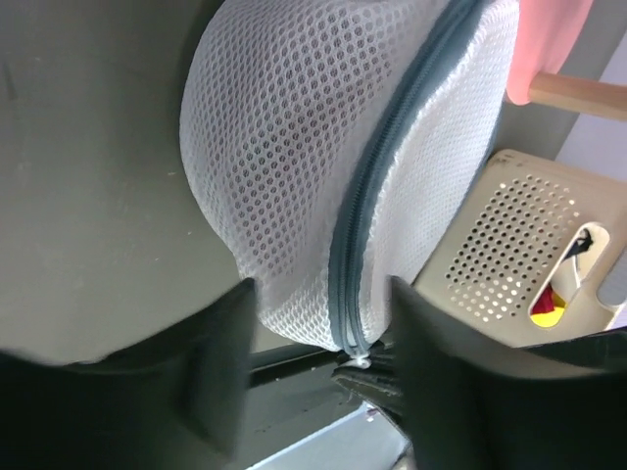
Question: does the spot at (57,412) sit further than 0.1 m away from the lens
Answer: No

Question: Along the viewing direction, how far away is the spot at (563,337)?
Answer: Estimated at 0.370 m.

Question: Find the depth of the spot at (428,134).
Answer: Estimated at 0.147 m.

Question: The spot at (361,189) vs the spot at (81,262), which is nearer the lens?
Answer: The spot at (361,189) is nearer the lens.

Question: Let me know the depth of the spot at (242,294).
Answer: Maybe 0.122 m.

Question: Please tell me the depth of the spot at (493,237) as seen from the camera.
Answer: It's about 0.441 m away.

